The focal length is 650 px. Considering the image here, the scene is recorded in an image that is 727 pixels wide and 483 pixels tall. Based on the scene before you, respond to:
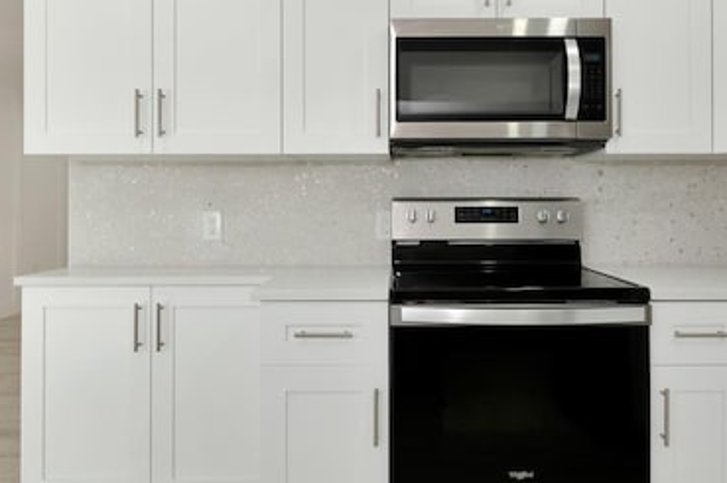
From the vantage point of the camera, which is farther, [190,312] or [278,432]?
[190,312]

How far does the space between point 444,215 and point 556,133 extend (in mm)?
541

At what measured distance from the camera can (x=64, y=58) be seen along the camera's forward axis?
2369mm

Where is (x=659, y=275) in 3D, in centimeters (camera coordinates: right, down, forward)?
(105, 12, 224)

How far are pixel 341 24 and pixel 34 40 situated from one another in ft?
3.61

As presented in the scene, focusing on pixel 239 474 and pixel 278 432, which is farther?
pixel 239 474

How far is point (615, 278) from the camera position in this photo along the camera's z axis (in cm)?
208

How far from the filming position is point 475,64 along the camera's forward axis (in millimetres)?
2203

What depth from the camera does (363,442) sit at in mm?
1956

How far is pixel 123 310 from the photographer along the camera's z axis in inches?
92.0

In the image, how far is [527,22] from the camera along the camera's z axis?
2.16 metres

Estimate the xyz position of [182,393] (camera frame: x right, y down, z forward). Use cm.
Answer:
(-63, 53, 234)

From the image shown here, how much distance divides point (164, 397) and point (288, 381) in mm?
619

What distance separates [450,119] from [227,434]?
136 centimetres

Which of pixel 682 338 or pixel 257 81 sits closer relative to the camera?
pixel 682 338

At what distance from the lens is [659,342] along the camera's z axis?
1.91 meters

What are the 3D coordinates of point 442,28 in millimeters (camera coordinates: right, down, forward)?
(273, -730, 2190)

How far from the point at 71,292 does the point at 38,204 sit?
555 cm

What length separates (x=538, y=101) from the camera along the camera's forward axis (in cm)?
219

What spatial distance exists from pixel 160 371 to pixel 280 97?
1.06 metres

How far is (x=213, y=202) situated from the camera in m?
2.72
